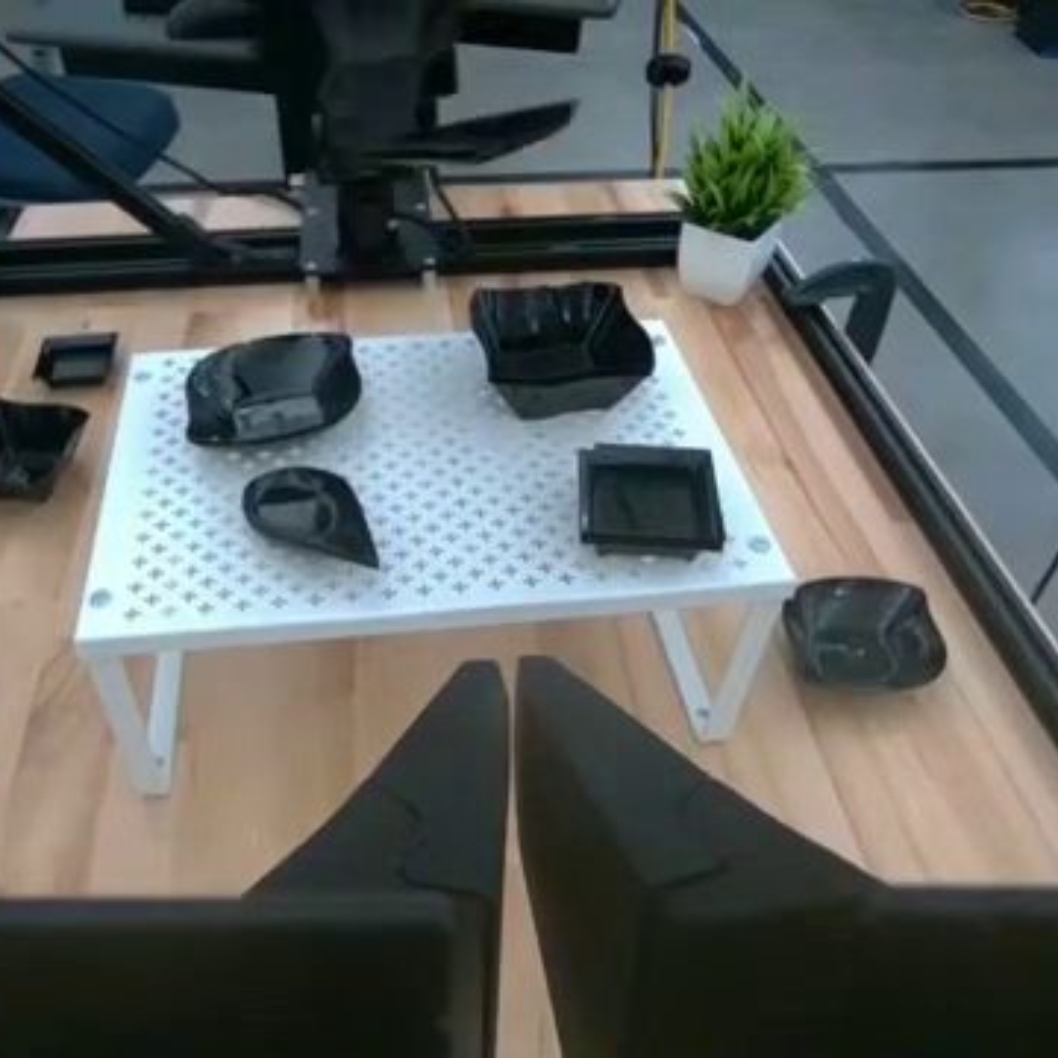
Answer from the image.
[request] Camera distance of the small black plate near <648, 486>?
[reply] 447 mm from the camera.
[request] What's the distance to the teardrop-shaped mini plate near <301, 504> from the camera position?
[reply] About 431 mm.
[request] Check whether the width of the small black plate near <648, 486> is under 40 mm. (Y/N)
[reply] N
